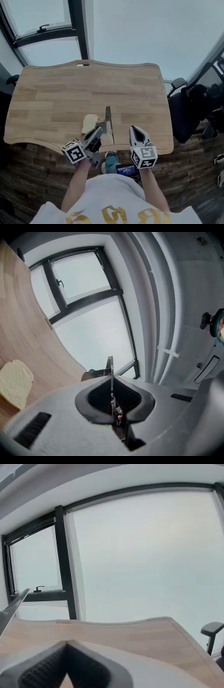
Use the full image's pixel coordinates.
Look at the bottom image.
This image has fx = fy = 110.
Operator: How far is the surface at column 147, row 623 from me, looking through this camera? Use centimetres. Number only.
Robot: 66.6
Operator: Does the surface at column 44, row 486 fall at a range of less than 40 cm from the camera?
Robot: no
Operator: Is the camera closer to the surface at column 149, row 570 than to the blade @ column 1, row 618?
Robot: no
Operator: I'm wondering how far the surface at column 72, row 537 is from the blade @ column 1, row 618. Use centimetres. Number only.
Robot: 110.5
